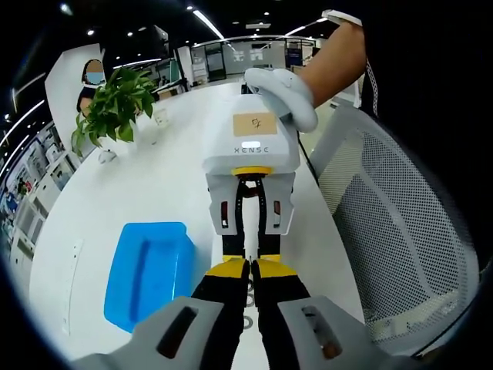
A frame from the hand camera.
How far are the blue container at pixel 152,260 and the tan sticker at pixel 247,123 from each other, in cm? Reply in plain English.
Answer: A string stretched from the blue container at pixel 152,260 to the tan sticker at pixel 247,123 would measure 25.3cm.
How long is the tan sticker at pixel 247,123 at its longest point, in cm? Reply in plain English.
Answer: Taking its longest dimension, the tan sticker at pixel 247,123 measures about 2.4cm.
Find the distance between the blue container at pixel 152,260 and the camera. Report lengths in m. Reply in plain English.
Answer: From the viewpoint of this photo, the blue container at pixel 152,260 is 0.211m away.
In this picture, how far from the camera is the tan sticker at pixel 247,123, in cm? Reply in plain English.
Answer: The z-distance from the camera to the tan sticker at pixel 247,123 is 8.7cm.
